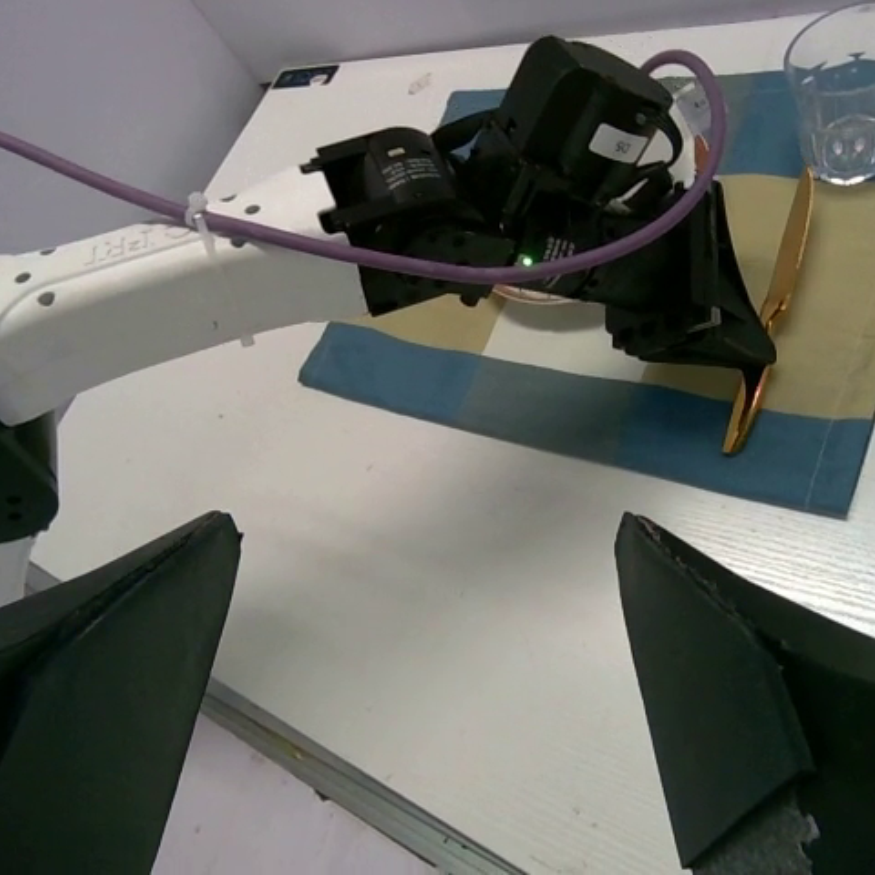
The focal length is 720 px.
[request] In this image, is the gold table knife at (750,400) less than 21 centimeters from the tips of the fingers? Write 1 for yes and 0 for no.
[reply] 0
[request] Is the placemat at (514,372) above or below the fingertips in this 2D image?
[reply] In the 2D image, the placemat at (514,372) is above the fingertips.
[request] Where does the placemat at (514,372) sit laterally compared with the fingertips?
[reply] I'd say 50 millimeters to the right.
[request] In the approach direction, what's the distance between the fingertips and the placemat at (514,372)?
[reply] It's 323 millimeters.
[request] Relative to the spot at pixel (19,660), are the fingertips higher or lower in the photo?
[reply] In the photo, the fingertips appear higher than the spot at pixel (19,660).
